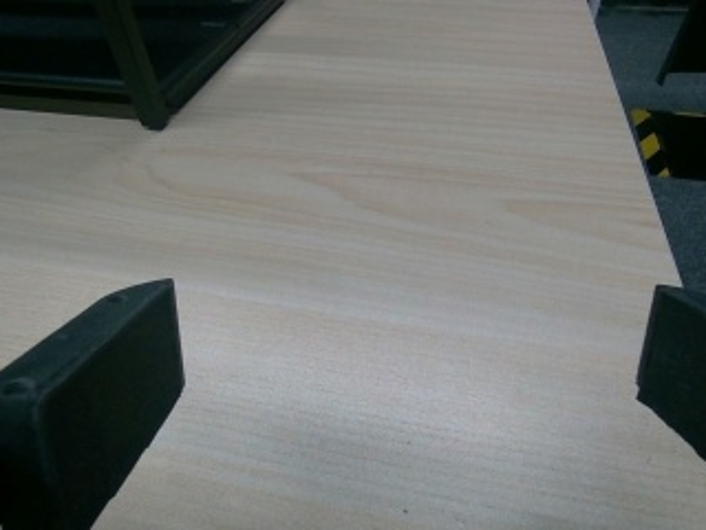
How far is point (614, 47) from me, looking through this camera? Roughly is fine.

235 cm from the camera.

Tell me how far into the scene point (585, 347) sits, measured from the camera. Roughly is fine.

Its depth is about 23 cm.

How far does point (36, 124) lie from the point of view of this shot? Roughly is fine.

42 cm, roughly.

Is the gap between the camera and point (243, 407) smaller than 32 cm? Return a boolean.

True

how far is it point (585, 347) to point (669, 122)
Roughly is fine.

Approximately 191 cm.

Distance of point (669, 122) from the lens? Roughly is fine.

I'd estimate 172 cm.

